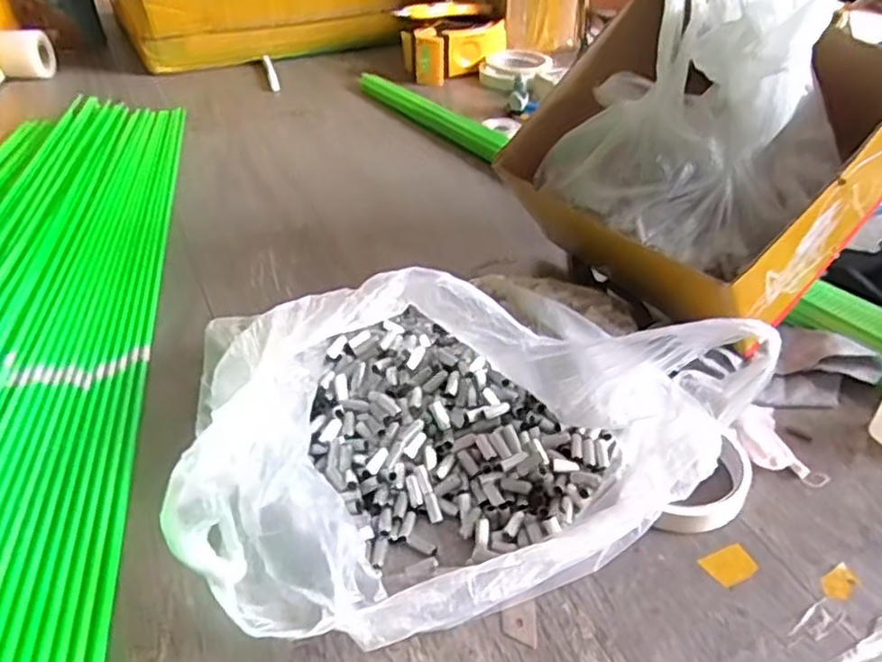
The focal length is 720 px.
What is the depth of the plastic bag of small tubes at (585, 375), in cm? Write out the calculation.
Opposite edges: (173, 467), (717, 463)
Real size ~ 31.9 cm
Apparent size = sqrt((717 - 173)**2 + (467 - 463)**2) = 544 px
Depth = focal length * real size / apparent size = 720 * 31.9 / 544 = 42.2 cm
